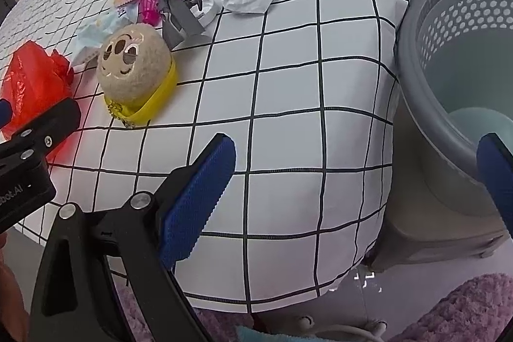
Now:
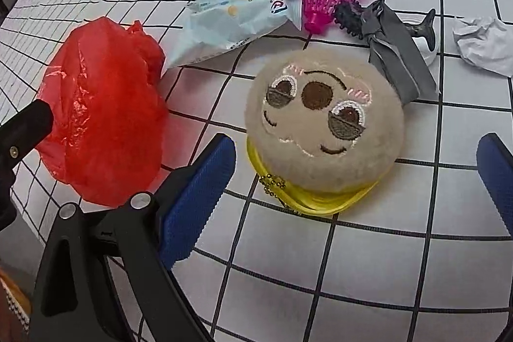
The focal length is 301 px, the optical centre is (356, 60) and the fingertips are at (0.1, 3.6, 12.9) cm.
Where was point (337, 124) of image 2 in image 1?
[126, 57]
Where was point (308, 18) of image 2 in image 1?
[144, 16]
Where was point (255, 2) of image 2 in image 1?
[110, 14]
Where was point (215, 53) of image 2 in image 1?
[94, 52]
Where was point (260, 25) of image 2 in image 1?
[114, 27]
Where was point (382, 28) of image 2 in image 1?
[168, 6]
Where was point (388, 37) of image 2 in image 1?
[171, 10]
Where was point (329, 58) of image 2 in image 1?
[130, 28]
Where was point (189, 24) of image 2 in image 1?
[78, 38]
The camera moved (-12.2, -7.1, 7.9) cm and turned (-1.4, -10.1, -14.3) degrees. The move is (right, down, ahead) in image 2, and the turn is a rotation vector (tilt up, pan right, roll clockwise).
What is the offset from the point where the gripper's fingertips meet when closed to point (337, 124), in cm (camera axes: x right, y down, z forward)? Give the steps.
Match in image 1: (126, 57)
Lens distortion: too large to triangulate
Depth by eye ≈ 12.1 cm
Right of the camera = (x − centre x) × depth / focal length = (337 − 356) × 12.1 / 301 = -0.8 cm
Down from the camera = (y − centre y) × depth / focal length = (124 − 60) × 12.1 / 301 = 2.6 cm
Offset = (right, down, depth) − fingertips = (-0.8, 2.6, 12.1) − (0.1, 3.6, 12.9) = (-0.9, -1.0, -0.8) cm
Between the fingers? maybe
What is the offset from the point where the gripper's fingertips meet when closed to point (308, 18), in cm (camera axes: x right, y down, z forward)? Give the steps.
Match in image 1: (144, 16)
Lens distortion: too large to triangulate
Depth by eye ≈ 21.0 cm
Right of the camera = (x − centre x) × depth / focal length = (308 − 356) × 21.0 / 301 = -3.3 cm
Down from the camera = (y − centre y) × depth / focal length = (18 − 60) × 21.0 / 301 = -2.9 cm
Offset = (right, down, depth) − fingertips = (-3.3, -2.9, 21.0) − (0.1, 3.6, 12.9) = (-3.4, -6.5, 8.1) cm
Between the fingers? no
